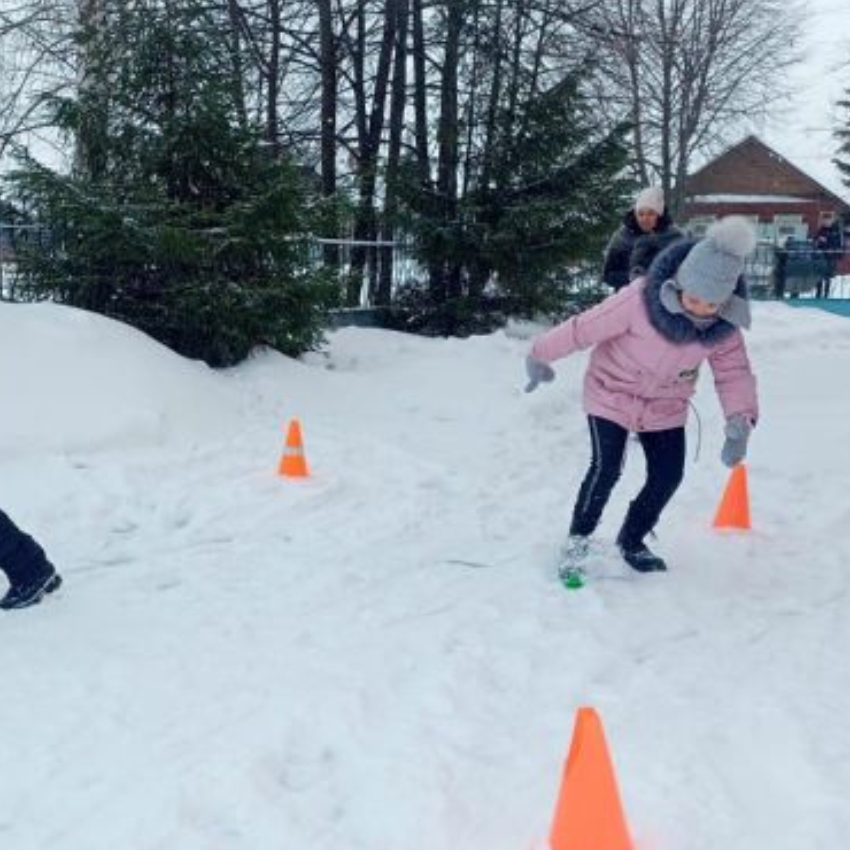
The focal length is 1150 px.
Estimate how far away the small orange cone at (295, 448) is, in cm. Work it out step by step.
Edges: (291, 418), (303, 479)
True size ≈ 37.9 cm
Apparent size = √((303 - 291)² + (479 - 418)²) = 62 px
Distance = focal length · true size / apparent size = 1150 · 37.9 / 62 = 703.0 cm
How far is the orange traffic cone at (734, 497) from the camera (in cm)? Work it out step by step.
Edges: (741, 463), (740, 531)
True size ≈ 35.5 cm
Apparent size = √((741 - 740)² + (531 - 463)²) = 68 px
Distance = focal length · true size / apparent size = 1150 · 35.5 / 68 = 600.4 cm
